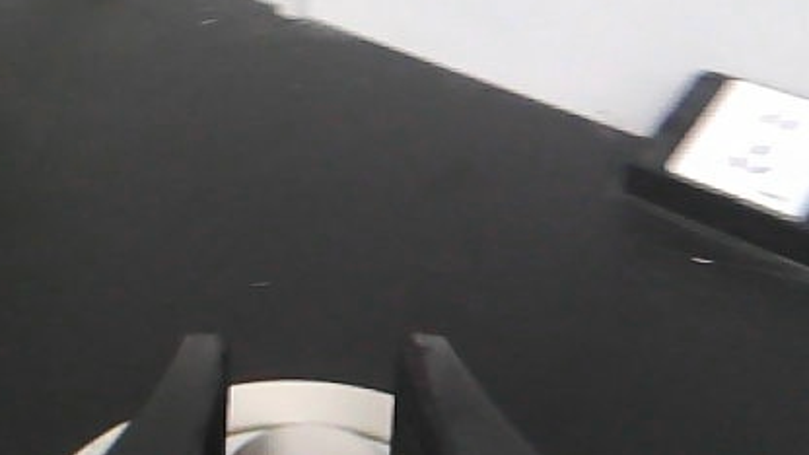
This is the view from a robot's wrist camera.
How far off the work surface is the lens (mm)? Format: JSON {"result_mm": 340}
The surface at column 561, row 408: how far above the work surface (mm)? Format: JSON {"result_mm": 0}
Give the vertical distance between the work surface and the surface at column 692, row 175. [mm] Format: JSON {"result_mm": 30}
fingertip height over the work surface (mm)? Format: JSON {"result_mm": 255}
